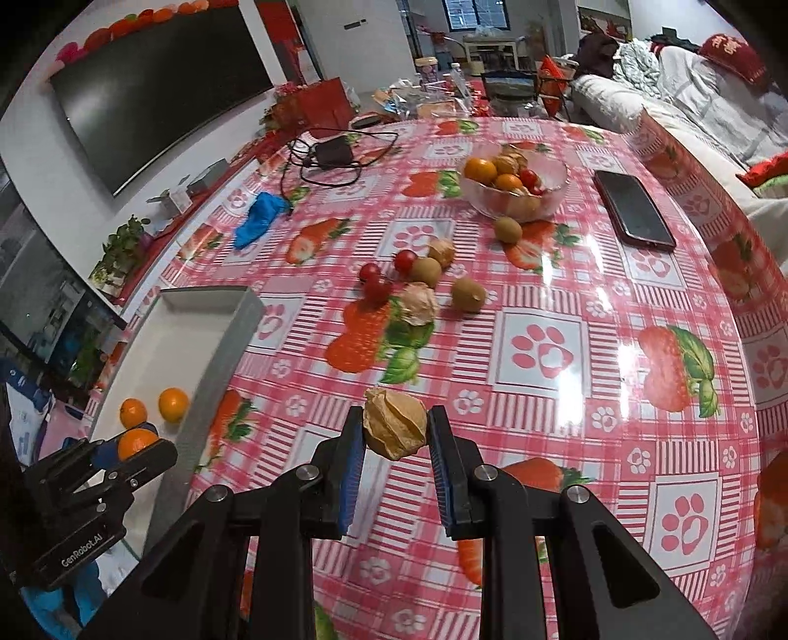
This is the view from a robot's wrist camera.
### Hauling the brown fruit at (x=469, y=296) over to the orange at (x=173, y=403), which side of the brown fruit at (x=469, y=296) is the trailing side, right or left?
Right

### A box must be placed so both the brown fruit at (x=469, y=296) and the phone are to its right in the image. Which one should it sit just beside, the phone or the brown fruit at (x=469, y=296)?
The brown fruit

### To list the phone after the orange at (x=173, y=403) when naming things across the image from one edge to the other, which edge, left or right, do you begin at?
Left

